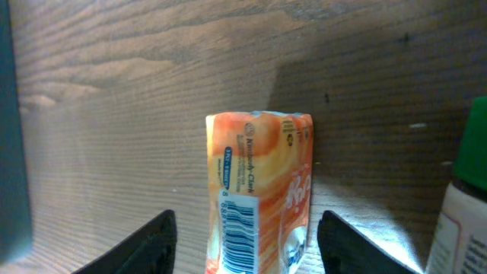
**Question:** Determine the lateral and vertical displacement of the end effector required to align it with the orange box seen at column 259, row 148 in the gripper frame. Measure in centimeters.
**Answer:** 0.5 cm to the right, 3.5 cm up

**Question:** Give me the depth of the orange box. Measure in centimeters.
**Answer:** 7.8 cm

